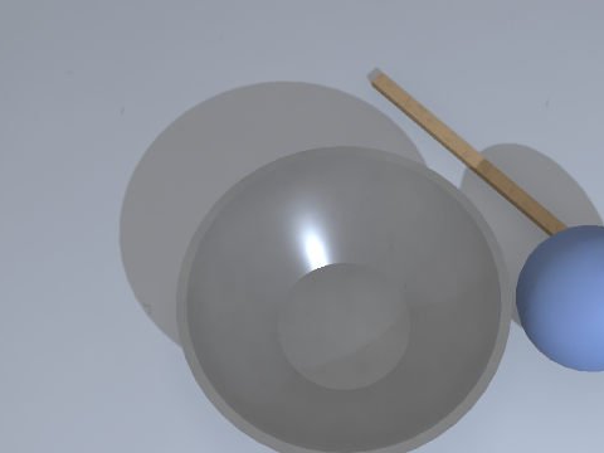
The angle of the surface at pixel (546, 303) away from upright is 37°.
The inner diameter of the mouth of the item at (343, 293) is 13.9 cm.
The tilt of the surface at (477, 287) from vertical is 36°.
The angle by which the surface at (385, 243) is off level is 43°.
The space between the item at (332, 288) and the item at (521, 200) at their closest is 5.0 cm.
